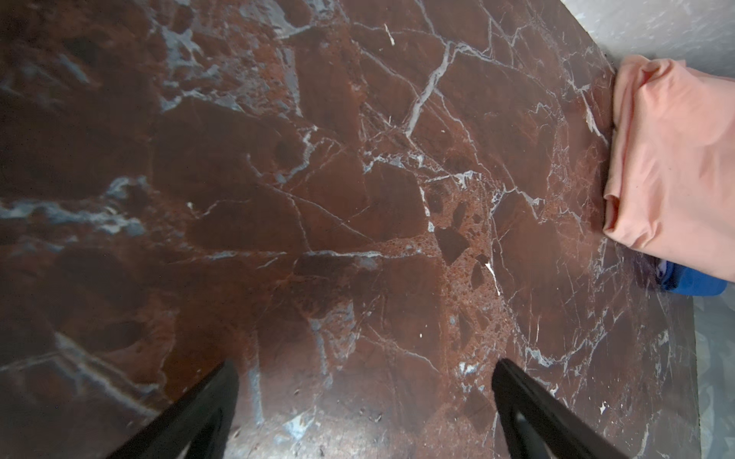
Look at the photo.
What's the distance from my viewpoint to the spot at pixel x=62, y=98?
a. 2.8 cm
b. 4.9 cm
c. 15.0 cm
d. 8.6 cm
d
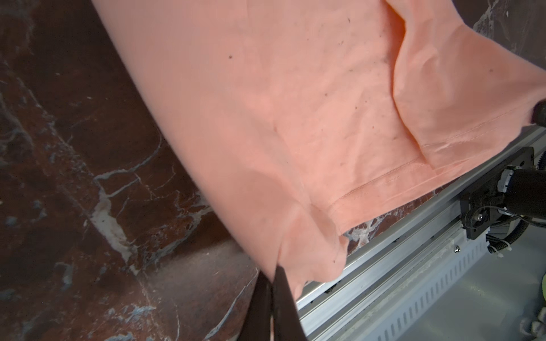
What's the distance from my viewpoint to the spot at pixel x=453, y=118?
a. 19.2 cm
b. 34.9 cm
a
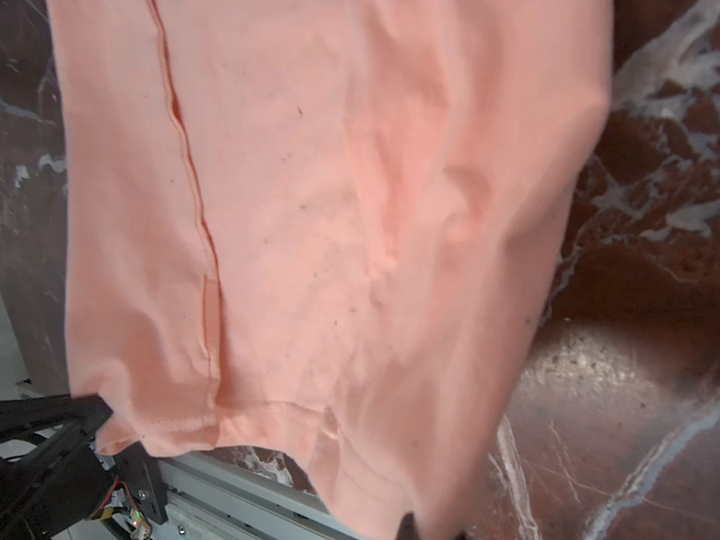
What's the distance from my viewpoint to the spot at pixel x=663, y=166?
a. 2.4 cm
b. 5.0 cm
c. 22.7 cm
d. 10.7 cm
d
